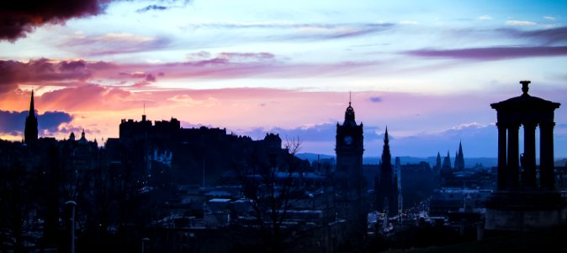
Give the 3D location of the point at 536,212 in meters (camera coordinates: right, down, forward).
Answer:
(10.91, 3.72, 37.97)

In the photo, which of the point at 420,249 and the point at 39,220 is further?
the point at 39,220

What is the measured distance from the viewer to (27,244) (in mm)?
46406

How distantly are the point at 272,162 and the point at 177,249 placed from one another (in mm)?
32890

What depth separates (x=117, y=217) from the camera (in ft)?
223

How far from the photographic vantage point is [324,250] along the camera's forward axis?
54688mm

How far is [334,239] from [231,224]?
58.8 ft

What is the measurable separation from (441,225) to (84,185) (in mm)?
24139

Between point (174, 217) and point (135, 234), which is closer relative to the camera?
point (135, 234)

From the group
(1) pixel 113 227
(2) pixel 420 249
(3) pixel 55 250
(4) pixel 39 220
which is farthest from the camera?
(4) pixel 39 220

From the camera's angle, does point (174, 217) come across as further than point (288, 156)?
Yes

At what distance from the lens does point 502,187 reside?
40375 mm

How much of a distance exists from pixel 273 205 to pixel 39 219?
1783 inches

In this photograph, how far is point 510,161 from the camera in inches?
1571

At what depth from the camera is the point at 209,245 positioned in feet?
216

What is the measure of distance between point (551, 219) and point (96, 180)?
29682 millimetres

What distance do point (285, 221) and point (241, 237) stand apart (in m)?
11.9

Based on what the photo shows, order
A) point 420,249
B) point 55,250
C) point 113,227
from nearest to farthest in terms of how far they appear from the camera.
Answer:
point 420,249, point 55,250, point 113,227

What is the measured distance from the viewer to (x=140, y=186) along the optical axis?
2411 inches

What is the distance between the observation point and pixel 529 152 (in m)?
39.8

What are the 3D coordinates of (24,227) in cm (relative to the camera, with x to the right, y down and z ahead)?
(-1762, 685, 5991)

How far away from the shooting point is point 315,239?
67938 millimetres

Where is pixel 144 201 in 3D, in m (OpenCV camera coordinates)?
(-11.07, 5.99, 69.94)
